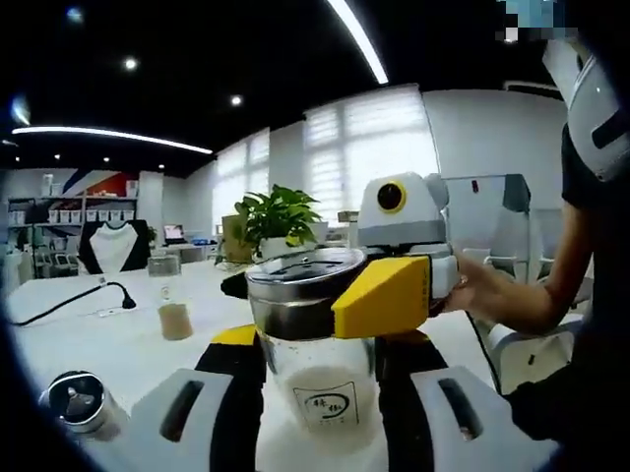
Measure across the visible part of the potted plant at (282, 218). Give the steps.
Real size ≈ 32.9 cm
Endpoints: (237, 231), (312, 210)
Size in the image = √((312 - 237)² + (231 - 210)²) = 78 px
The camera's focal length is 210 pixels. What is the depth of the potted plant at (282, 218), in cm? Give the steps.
Distance from the camera = focal length × real size / size in the image = 210 × 32.9 / 78 = 88.6 cm
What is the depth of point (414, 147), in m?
2.058
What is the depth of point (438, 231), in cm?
14.1
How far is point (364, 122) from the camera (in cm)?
232.4
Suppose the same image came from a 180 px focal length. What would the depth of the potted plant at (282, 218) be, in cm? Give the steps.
Distance from the camera = focal length × real size / size in the image = 180 × 32.9 / 78 = 75.9 cm
